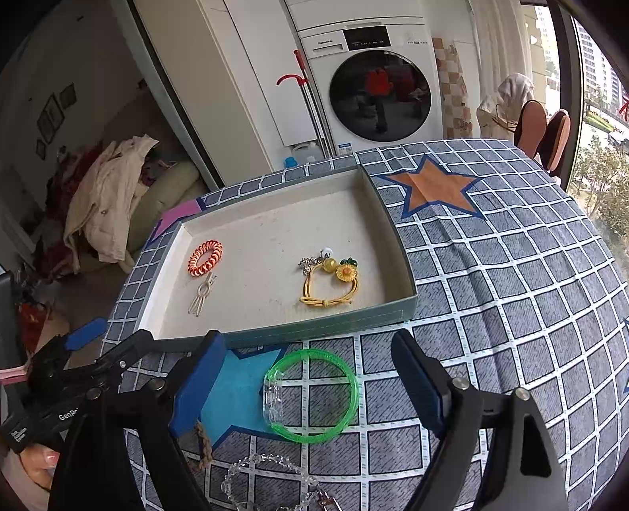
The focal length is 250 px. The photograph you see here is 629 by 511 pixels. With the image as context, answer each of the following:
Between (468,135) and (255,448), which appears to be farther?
(468,135)

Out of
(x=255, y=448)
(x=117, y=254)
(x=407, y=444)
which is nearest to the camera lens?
(x=407, y=444)

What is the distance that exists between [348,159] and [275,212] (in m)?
0.16

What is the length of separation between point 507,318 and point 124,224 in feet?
3.88

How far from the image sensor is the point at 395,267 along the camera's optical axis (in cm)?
21.3

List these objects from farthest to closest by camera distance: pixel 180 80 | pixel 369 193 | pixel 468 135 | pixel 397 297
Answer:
pixel 468 135, pixel 180 80, pixel 369 193, pixel 397 297

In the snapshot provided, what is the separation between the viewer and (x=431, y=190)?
0.29 meters

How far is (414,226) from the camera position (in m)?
0.25

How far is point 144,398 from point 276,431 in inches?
4.70

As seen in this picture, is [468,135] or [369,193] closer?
[369,193]

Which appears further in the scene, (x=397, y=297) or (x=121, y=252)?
(x=121, y=252)

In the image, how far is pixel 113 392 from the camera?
95mm

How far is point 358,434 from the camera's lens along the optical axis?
5.35 inches

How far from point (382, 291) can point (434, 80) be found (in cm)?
121.4

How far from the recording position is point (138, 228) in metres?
0.83

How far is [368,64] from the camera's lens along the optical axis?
0.84 m

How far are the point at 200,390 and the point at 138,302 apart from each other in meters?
0.33

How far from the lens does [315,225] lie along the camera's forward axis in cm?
29.4

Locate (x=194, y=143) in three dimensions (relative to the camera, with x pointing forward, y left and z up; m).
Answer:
(0.938, 0.539, 0.521)

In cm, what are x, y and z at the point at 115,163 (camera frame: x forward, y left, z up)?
(81.5, 93.6, 45.7)

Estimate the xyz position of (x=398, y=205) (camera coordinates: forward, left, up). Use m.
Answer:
(0.284, -0.103, 0.062)

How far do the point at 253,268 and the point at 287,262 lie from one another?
42 mm

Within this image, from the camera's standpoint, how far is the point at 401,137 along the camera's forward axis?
110.3 centimetres
